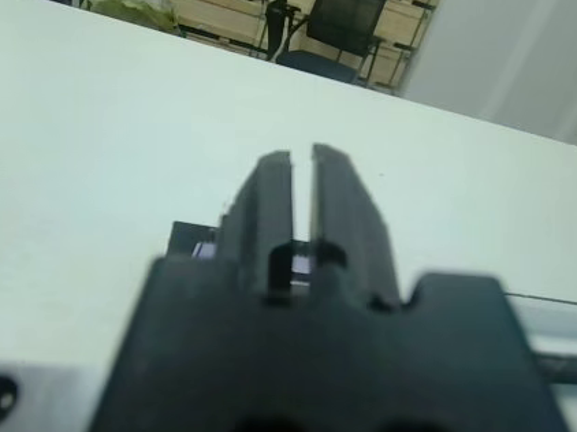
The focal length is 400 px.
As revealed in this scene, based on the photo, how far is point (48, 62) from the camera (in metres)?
0.43

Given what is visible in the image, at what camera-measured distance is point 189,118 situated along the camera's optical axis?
40.7 cm

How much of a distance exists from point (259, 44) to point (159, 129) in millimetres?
2715

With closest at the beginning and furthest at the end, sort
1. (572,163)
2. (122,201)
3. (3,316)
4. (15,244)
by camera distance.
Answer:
(3,316)
(15,244)
(122,201)
(572,163)

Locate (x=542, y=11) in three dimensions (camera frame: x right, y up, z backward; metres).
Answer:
(1.631, 1.314, -2.455)

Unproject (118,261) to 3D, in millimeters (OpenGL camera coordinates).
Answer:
(-93, -25, -226)

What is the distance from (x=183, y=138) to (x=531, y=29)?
2.96m

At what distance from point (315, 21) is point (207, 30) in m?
0.81

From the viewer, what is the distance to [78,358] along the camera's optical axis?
17.6 cm

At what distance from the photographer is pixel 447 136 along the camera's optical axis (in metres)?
0.60

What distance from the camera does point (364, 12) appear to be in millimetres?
2454

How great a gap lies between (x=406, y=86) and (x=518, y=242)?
2.79 metres

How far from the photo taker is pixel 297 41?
108.35 inches

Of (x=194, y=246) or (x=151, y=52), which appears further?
(x=151, y=52)

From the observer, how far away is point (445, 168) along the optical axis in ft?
1.59

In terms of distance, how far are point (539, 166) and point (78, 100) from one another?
617 millimetres

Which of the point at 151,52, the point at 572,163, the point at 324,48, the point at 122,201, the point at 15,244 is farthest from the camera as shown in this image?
the point at 324,48

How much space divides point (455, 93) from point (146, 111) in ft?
9.52

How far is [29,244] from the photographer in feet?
0.73

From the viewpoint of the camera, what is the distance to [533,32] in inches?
99.33

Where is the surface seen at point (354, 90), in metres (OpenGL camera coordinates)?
(0.113, 0.214, -0.675)

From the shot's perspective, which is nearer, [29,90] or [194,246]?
[194,246]

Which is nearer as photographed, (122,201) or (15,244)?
(15,244)
